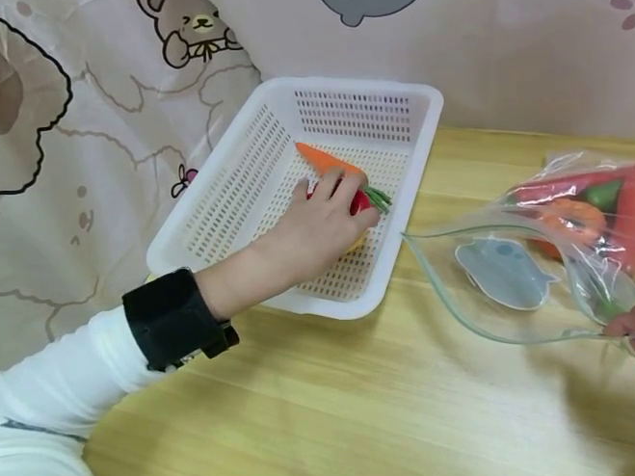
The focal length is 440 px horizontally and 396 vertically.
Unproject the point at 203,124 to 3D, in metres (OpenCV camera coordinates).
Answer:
(-0.171, -0.189, 0.667)

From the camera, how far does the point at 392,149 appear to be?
2.021 feet

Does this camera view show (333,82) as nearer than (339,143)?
Yes

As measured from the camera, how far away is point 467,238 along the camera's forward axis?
509mm

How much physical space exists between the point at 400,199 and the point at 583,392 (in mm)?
271

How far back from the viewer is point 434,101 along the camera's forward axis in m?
0.52

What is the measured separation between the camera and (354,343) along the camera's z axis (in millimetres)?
496

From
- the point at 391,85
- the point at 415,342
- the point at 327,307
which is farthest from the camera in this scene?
the point at 391,85

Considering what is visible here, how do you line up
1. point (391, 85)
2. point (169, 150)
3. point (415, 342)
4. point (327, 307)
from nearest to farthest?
point (327, 307), point (415, 342), point (391, 85), point (169, 150)

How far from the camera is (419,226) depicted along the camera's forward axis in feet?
1.76

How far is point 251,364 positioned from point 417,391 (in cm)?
18.0

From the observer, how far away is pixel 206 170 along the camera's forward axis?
55.4cm

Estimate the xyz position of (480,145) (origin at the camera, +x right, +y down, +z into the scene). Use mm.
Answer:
(231, -144, 595)

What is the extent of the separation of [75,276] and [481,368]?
17.60 inches

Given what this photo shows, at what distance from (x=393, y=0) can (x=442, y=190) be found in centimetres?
25.9

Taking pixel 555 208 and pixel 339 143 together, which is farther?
pixel 339 143

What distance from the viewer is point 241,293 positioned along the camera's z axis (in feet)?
1.09

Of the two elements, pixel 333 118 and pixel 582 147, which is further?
pixel 333 118

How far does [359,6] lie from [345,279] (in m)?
0.34

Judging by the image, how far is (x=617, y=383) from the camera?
40.9cm

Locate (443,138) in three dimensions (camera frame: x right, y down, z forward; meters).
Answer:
(0.186, -0.162, 0.627)

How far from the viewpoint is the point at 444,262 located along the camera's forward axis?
51.2 centimetres

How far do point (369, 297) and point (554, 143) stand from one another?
1.207 feet
